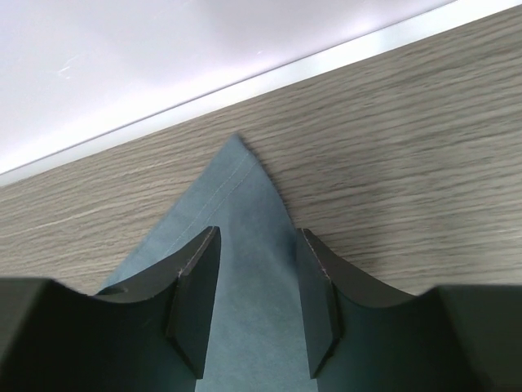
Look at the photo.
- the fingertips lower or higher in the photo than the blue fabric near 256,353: higher
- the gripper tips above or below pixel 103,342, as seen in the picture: above
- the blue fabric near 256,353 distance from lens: 16.2cm
